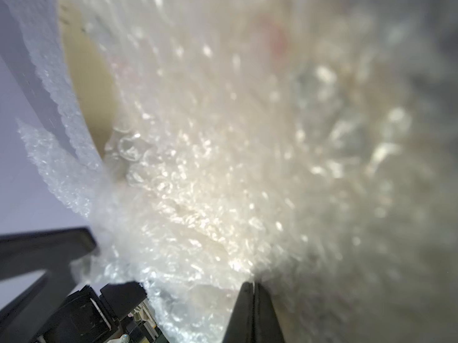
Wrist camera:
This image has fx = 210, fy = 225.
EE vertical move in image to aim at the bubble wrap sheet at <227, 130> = Up
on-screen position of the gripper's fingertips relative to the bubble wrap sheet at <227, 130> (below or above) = Below
